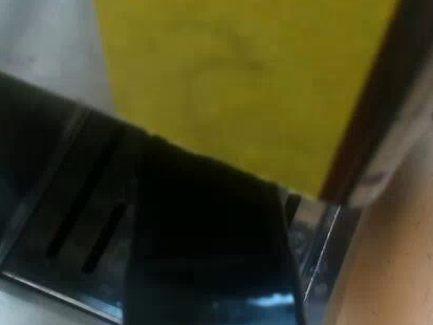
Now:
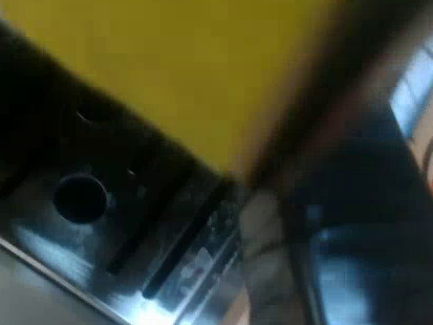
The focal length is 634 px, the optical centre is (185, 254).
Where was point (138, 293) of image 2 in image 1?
out of view
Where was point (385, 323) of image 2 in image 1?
moved
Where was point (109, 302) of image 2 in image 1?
out of view
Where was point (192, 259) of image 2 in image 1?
hidden
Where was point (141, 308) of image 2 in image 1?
out of view
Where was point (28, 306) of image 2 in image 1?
out of view
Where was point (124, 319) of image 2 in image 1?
out of view
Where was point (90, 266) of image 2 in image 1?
hidden
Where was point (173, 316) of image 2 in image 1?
out of view
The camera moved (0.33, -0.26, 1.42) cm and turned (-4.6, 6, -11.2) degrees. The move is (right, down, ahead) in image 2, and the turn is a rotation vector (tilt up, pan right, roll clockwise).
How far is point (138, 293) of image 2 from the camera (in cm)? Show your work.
Same point in image 1: out of view, so can't triangulate
Estimated depth: about 22.5 cm
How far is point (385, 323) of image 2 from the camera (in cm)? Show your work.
Same point in image 1: it moved, so can't triangulate
Estimated depth: about 7.6 cm
